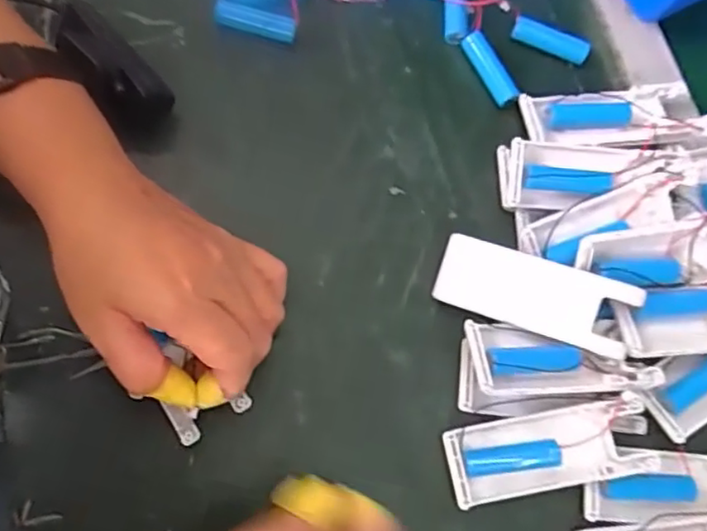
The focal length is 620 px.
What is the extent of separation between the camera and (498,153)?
377mm

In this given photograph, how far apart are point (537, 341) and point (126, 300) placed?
210 millimetres

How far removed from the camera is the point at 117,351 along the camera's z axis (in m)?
0.28

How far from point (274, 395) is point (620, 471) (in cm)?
18.6

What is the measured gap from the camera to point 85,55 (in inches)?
12.26

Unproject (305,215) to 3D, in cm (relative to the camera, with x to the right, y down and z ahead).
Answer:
(-2.8, -3.0, 36.7)

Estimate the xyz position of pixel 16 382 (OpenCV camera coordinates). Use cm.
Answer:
(-17.1, 6.0, 31.0)

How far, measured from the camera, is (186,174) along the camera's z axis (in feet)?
1.19

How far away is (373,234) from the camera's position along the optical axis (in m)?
0.37

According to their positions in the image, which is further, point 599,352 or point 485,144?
point 485,144

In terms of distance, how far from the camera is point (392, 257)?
1.200 ft

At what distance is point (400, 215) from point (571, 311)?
4.31 inches

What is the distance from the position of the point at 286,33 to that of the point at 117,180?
0.16 metres

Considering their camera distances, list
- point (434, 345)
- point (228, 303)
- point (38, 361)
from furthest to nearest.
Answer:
point (434, 345) > point (38, 361) > point (228, 303)

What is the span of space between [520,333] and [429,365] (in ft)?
0.17

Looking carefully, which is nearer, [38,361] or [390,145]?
[38,361]

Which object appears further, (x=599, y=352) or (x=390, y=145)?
(x=390, y=145)

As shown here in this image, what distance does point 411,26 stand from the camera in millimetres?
397

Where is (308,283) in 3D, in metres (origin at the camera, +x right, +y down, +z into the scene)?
(-0.025, 0.010, 0.352)

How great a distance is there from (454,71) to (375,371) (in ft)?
0.65

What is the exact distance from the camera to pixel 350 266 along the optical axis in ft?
1.18

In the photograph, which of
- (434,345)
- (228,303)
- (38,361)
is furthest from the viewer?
(434,345)

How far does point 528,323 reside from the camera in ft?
1.11
